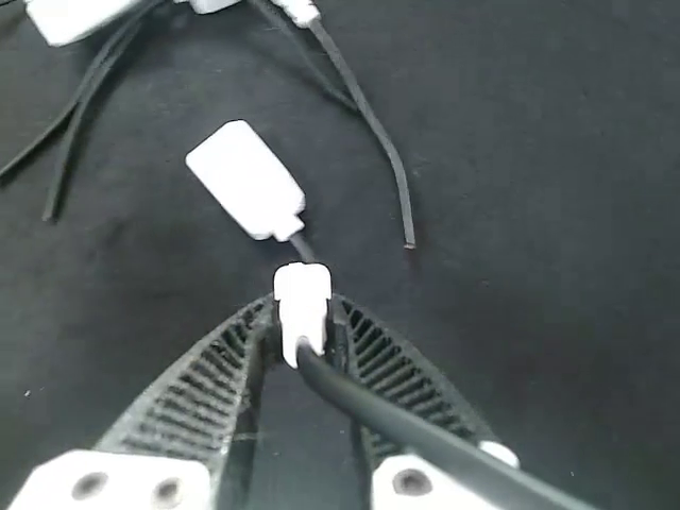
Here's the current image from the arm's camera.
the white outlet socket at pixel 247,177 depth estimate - 21.5cm
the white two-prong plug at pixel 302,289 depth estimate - 12.9cm
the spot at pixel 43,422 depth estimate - 21.1cm
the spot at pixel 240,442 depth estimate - 8.9cm
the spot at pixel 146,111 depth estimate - 24.1cm
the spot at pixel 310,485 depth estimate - 20.5cm
